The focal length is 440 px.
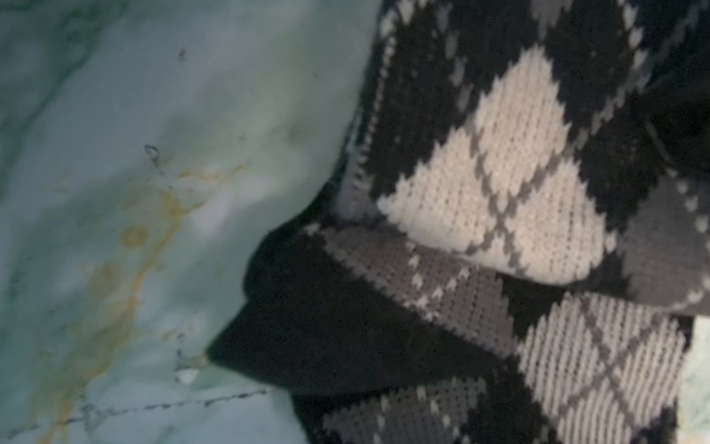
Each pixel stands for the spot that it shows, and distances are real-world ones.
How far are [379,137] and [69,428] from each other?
9.7 cm

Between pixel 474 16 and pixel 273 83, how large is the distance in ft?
0.170

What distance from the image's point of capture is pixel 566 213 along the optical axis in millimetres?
65

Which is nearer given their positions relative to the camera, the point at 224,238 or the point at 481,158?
the point at 481,158

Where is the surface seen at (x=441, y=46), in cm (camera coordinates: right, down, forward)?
(1.3, -2.4, 6.3)

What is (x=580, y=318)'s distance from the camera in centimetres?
7.8

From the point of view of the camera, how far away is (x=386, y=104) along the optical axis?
2.50 inches

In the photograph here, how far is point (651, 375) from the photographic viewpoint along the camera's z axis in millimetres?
77

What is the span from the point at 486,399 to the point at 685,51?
0.069 meters

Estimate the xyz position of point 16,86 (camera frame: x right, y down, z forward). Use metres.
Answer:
(-0.067, -0.026, 0.113)

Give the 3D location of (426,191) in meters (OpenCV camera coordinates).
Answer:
(0.011, -0.004, 0.065)

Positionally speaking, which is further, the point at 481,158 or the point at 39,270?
the point at 39,270

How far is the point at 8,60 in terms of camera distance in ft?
0.371

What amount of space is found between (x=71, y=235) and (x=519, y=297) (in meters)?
0.096

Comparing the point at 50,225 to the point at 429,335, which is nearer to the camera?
the point at 429,335

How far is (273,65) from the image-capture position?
0.102 meters

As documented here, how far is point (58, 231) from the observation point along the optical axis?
0.370 feet

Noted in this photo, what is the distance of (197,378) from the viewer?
0.108 meters

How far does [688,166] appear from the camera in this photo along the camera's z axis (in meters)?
0.062

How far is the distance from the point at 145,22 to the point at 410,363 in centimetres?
8.7
